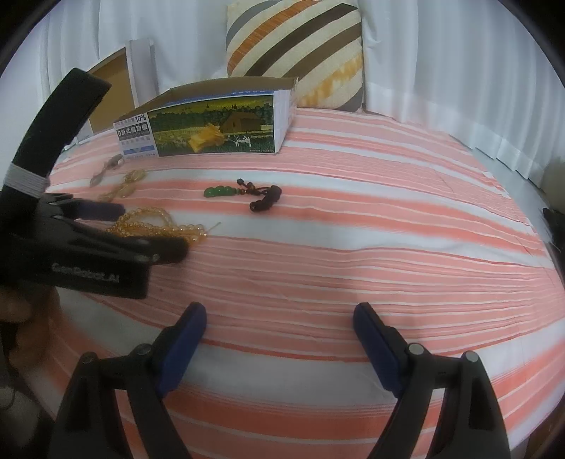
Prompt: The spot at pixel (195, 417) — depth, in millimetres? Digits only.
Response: 74

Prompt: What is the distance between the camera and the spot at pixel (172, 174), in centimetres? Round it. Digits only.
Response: 24

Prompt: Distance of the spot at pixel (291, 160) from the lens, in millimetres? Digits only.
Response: 252

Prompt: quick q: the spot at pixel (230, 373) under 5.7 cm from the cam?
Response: no

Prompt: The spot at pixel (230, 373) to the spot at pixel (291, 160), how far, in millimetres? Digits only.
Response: 234

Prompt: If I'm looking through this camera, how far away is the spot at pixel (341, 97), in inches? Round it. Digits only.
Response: 18

